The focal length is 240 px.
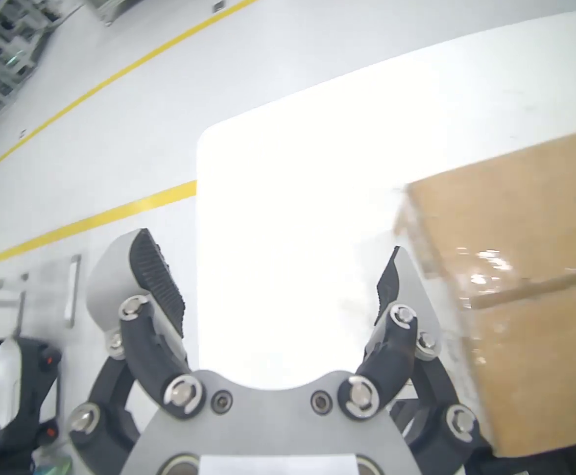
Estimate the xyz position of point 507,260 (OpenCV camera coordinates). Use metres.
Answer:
(0.186, 0.020, 0.197)

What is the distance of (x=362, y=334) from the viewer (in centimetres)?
36.2

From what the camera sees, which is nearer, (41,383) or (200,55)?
(41,383)

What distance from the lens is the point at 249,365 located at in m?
0.401

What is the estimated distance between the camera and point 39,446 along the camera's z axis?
1.070 meters

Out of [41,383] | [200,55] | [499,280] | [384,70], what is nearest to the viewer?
[499,280]

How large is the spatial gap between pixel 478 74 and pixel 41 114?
3.739m

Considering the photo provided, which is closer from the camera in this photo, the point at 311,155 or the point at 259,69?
the point at 311,155

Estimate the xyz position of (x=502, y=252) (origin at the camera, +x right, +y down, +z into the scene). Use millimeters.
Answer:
(184, 13, 200)

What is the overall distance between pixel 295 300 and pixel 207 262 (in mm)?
200

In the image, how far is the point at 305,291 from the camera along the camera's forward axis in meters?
0.404

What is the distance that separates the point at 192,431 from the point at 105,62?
317.1 cm

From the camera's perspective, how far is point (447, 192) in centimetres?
22.6

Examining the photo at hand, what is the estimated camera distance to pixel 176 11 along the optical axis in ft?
6.146

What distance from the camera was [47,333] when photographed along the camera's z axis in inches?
56.15

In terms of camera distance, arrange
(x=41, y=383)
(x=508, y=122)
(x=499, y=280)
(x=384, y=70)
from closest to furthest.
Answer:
(x=499, y=280) → (x=508, y=122) → (x=384, y=70) → (x=41, y=383)

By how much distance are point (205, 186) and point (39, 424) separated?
1.833m

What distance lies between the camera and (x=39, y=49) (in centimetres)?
276.9

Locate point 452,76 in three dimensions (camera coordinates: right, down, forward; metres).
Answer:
(0.301, -0.294, 0.418)

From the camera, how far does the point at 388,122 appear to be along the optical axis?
434mm

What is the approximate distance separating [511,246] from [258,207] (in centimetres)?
37.5

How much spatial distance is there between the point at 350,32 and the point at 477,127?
1303 mm

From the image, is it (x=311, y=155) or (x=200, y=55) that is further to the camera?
(x=200, y=55)
